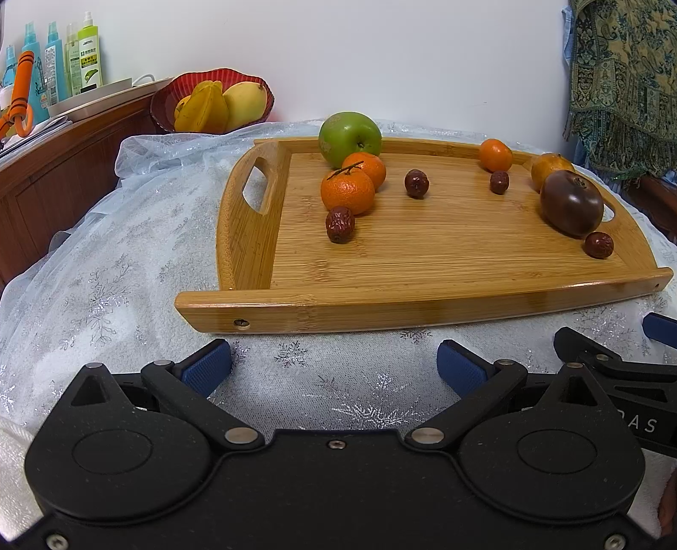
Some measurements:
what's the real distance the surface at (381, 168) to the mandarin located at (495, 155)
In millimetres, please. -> 152 mm
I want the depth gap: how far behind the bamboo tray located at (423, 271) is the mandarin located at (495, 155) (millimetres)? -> 113 mm
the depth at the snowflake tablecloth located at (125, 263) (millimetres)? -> 208 mm
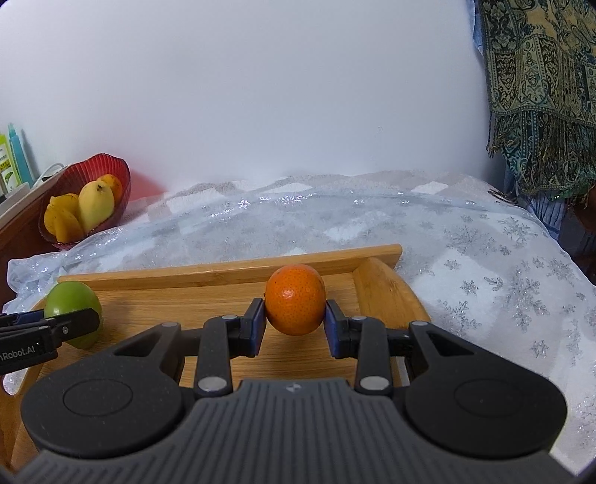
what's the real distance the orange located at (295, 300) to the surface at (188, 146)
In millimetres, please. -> 481 mm
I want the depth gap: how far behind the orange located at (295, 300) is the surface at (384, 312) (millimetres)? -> 45 mm
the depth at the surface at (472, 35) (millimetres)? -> 335 mm
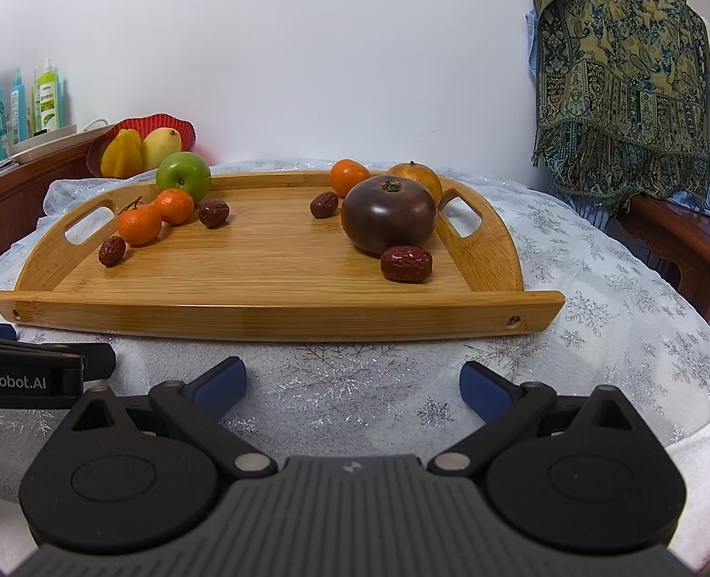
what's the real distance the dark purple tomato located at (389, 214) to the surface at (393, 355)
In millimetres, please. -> 90 mm
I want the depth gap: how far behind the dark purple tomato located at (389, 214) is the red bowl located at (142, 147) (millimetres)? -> 245 mm
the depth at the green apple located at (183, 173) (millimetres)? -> 283 mm
